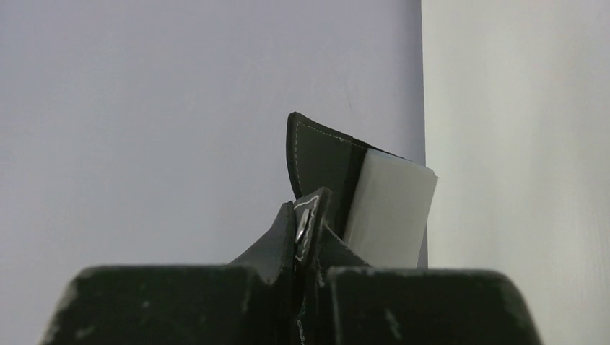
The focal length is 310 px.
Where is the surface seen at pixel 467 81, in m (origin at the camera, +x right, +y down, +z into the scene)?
(0.260, -0.146, 0.499)

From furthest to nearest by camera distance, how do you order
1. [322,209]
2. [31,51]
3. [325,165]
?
[31,51]
[325,165]
[322,209]

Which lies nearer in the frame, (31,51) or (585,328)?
(585,328)

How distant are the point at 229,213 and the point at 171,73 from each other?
27.4 centimetres

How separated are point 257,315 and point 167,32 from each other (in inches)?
25.30

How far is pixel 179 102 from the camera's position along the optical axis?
563 mm

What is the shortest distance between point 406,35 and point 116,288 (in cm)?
74.0

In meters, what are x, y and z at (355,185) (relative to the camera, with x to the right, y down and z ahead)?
(0.025, 0.006, 0.153)

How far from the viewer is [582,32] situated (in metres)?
0.332

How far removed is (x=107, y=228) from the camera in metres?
0.520

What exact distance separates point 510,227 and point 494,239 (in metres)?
0.034

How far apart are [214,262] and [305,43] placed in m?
0.451

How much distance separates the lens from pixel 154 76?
557 mm

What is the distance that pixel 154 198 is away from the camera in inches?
21.26

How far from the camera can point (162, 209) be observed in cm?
54.1

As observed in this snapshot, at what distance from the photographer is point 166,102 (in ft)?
1.830

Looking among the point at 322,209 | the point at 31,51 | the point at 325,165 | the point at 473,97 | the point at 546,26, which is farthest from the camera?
the point at 31,51

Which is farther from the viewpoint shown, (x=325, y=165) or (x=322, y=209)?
(x=325, y=165)

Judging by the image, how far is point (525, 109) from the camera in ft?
1.294

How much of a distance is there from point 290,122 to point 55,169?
557 millimetres

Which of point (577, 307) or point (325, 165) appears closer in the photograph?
point (325, 165)

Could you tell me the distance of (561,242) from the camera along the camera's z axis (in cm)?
34.4

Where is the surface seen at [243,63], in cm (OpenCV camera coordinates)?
(-11.7, -20.6, 59.2)
